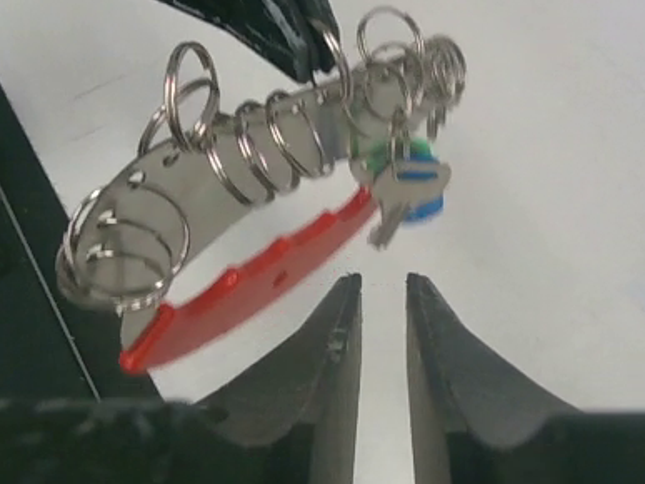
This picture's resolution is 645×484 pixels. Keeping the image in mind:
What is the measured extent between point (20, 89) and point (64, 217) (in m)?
0.136

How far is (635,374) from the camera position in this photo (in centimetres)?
41.2

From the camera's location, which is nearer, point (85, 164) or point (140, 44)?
point (85, 164)

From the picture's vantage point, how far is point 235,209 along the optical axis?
150 millimetres

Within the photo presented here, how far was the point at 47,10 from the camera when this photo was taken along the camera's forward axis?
59.7cm

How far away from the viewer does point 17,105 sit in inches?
21.58

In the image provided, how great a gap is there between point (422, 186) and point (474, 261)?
27.6cm

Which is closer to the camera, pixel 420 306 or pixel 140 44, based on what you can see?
pixel 420 306

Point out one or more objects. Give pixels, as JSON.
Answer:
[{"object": "keyring", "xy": [254, 279]}]

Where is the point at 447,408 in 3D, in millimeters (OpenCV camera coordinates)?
(15, 19, 76)

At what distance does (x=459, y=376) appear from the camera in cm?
8.8

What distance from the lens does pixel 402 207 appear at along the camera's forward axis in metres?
0.194

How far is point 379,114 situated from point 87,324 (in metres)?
0.345

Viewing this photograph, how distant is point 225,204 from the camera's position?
148 millimetres

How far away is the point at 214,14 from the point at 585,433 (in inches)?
6.34

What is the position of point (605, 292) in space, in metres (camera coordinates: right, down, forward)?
(0.198, 0.036, 0.439)

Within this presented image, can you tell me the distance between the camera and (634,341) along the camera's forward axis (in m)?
0.422

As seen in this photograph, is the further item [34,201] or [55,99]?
[55,99]
